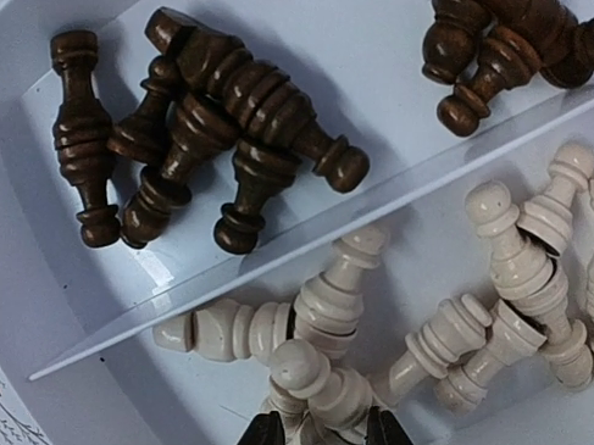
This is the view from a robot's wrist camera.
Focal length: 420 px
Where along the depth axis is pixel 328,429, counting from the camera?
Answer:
0.095 meters.
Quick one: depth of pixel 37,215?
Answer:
0.115 meters.
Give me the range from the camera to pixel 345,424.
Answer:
0.092 meters.
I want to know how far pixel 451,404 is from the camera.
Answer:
0.097 meters.
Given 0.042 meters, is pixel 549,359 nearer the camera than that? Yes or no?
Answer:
No.
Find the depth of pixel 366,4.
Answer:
0.093 meters.
